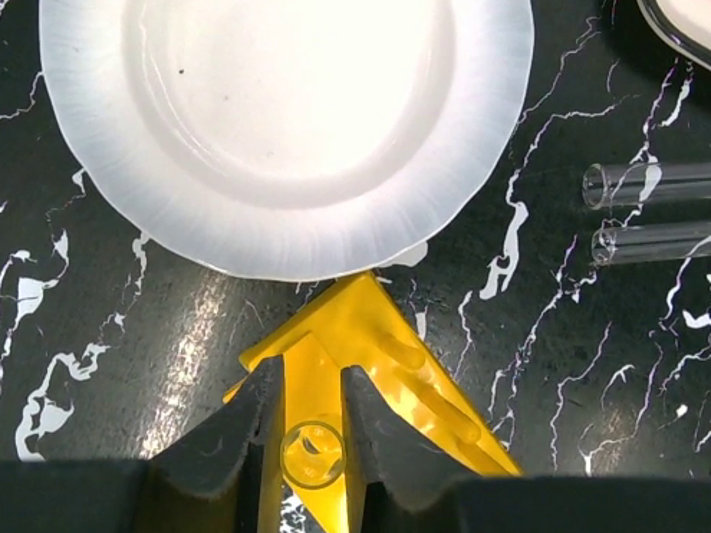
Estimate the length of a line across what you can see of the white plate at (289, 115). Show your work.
Real size ≈ 19.4 cm
Edge pixels: (58, 117), (517, 117)
Size in the image = 517 − 58 = 459 px
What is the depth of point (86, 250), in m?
0.275
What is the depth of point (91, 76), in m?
0.236
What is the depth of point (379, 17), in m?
0.262
